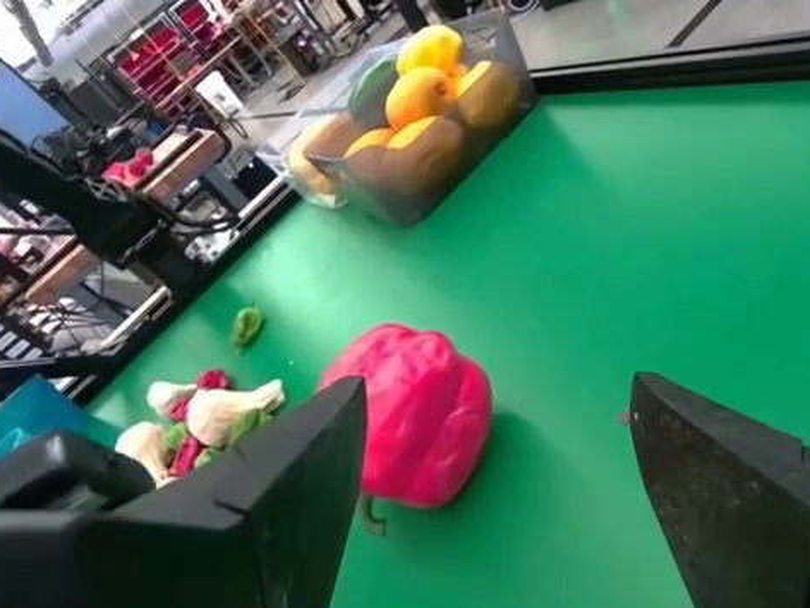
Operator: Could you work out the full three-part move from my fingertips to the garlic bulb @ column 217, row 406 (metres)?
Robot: 0.171 meters to the left / 0.150 meters down / 0.252 meters forward.
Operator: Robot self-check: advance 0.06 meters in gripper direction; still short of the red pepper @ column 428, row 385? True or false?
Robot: True.
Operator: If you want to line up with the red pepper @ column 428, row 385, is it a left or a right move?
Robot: Left.
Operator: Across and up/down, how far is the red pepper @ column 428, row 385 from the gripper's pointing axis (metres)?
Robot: 0.017 meters to the left / 0.061 meters down.
